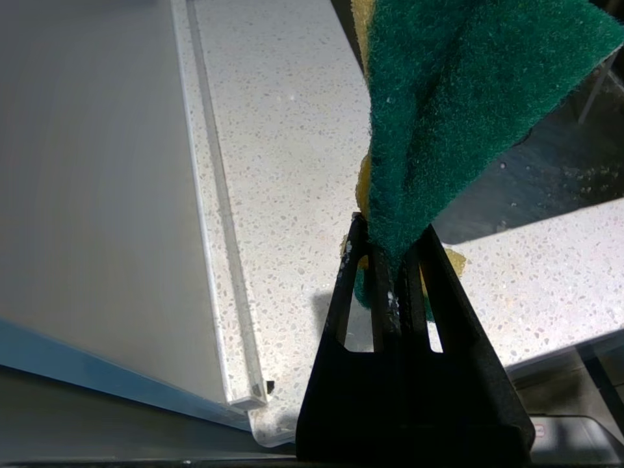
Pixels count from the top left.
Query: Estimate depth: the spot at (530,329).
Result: Depth: 300 millimetres.
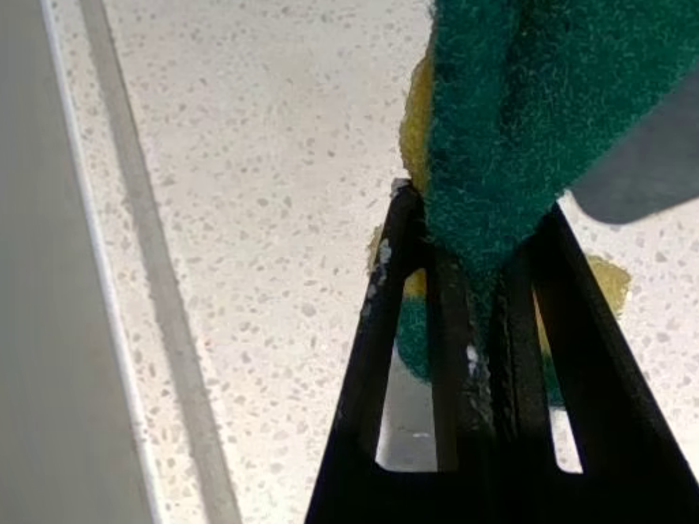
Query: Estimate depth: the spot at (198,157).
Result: Depth: 389 millimetres.
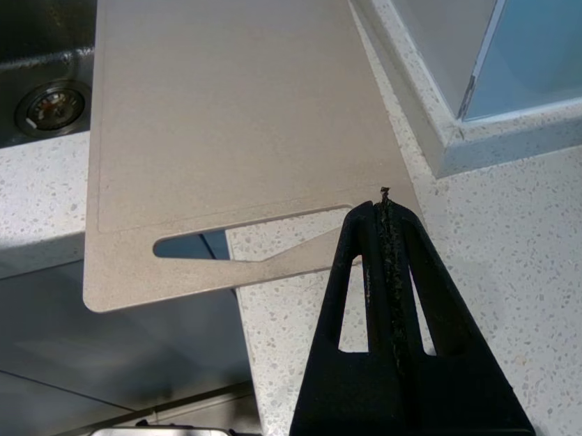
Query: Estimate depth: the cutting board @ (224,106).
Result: Depth: 391 millimetres.
